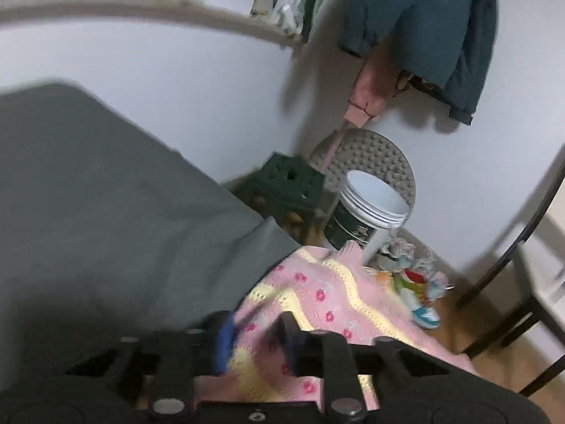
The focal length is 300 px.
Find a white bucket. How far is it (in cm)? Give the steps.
Pixel: (369, 214)
Edge pixels: (335, 204), (390, 230)
Span in the image = √((390 − 335)² + (230 − 204)²) = 61 px
Physical span ≈ 19.2 cm
Distance = focal length × physical span ÷ span in the image = 300 × 19.2 ÷ 61 = 94.4 cm
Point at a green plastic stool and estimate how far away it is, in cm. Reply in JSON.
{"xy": [287, 185], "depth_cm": 83.7}
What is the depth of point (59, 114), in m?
0.258
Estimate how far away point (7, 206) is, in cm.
15.3
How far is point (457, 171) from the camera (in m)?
0.995
